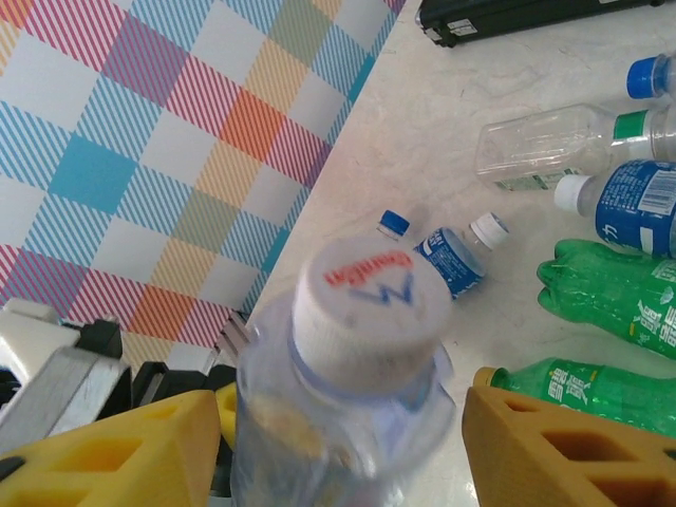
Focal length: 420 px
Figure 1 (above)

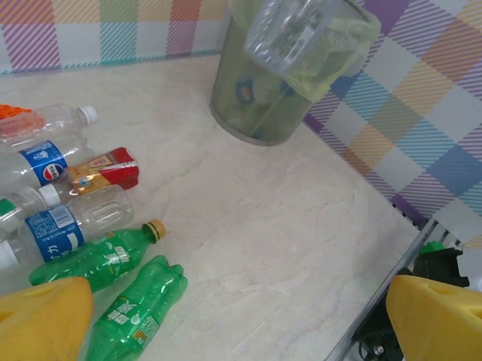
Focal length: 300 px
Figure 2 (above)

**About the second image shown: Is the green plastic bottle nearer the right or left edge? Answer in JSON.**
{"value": "left"}

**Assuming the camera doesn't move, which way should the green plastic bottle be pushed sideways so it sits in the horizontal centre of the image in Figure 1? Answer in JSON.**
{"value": "left"}

